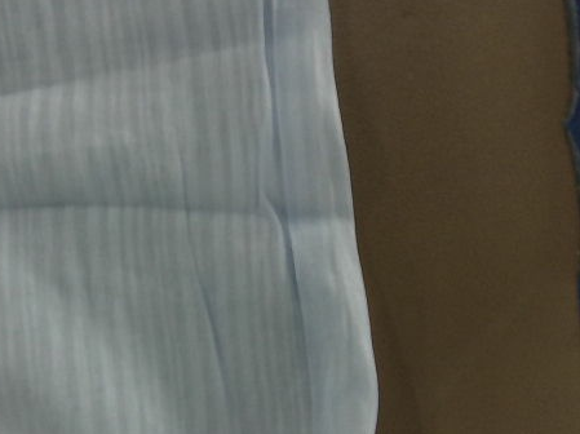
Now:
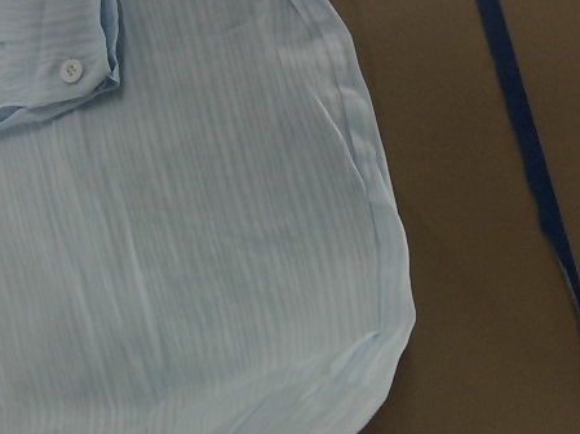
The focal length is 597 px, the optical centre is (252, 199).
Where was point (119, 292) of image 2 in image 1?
out of view
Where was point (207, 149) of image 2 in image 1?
out of view
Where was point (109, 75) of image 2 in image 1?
out of view
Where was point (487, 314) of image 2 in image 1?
[426, 14]
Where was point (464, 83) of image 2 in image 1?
out of view
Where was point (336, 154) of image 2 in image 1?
out of view
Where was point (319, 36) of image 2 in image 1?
out of view
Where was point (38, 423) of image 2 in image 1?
out of view
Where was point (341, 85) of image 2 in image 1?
out of view
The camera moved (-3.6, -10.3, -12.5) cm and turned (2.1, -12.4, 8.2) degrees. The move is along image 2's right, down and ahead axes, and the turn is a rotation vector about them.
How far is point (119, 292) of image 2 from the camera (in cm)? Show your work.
Same point in image 1: out of view, so can't triangulate
Depth ≈ 30.5 cm
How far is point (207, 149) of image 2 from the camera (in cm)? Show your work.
Same point in image 1: out of view, so can't triangulate
Depth ≈ 29.5 cm
